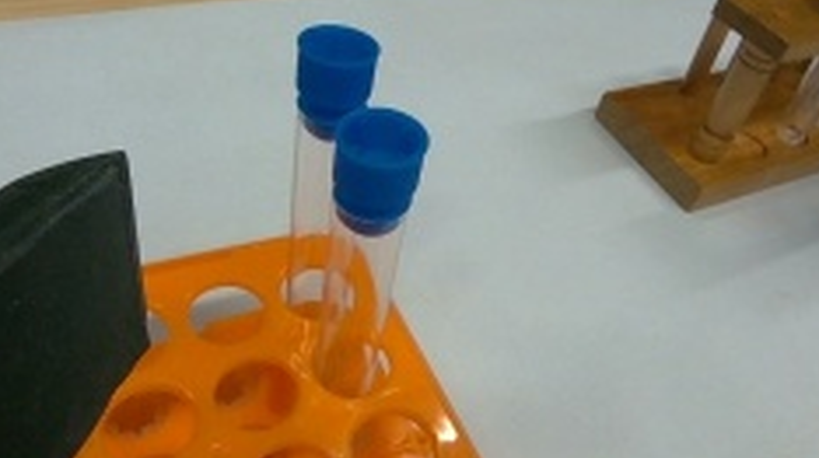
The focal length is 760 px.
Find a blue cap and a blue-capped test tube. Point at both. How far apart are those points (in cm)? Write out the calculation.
Blue cap: at (334, 47), depth: about 15.1 cm
Blue-capped test tube: at (383, 138), depth: about 13.5 cm
Difference in the image plane: about 2.1 cm
Depth difference = 15.1 - 13.5 = 1.6 cm
Distance = sqrt(difference in the image plane^2 + depth difference^2) = sqrt(2.1^2 + 1.6^2) = 2.6 cm
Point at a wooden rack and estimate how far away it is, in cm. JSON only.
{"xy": [694, 124], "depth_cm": 34.5}
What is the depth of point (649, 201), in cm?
32.2
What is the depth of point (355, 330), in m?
0.16
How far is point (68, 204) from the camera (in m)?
0.07
